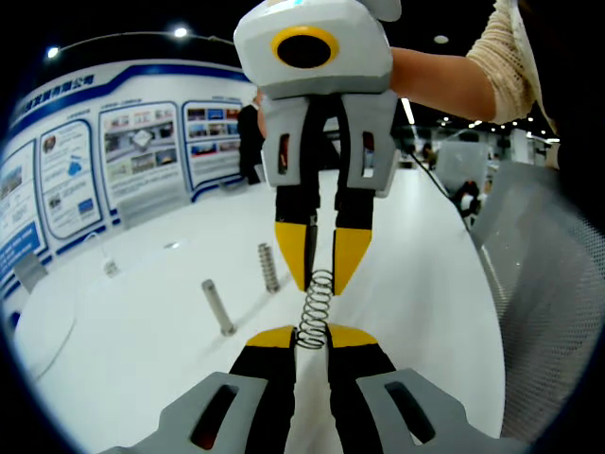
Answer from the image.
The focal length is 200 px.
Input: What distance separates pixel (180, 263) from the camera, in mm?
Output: That's 312 mm.
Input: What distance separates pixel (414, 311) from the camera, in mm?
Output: That's 163 mm.
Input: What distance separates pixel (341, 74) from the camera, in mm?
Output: That's 75 mm.
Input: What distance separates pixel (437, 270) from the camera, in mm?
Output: That's 213 mm.
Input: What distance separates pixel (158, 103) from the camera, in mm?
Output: That's 1356 mm.
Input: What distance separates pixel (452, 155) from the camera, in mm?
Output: That's 1034 mm.
